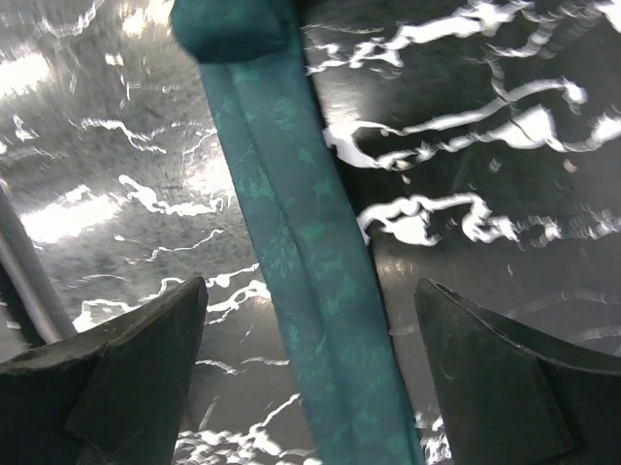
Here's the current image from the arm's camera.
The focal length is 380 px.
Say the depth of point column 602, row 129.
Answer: 14.8 centimeters
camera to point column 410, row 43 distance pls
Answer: 14.8 centimeters
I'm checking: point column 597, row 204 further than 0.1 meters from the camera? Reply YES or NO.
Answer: YES
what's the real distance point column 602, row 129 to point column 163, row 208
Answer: 19.5 centimeters
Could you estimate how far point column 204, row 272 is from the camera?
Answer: 19.8 centimeters
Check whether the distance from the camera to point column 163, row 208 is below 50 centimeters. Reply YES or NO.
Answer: YES
